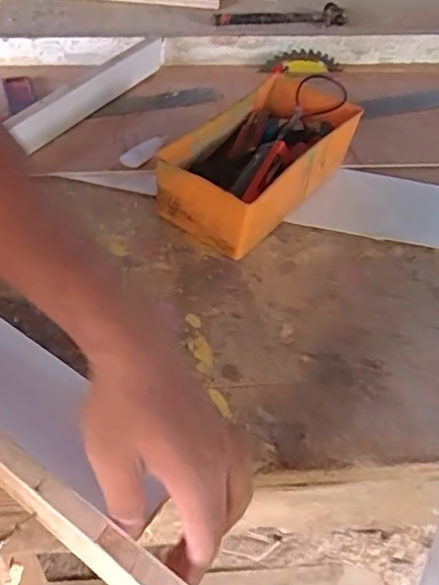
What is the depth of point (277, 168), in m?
0.61
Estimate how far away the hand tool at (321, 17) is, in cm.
104.5
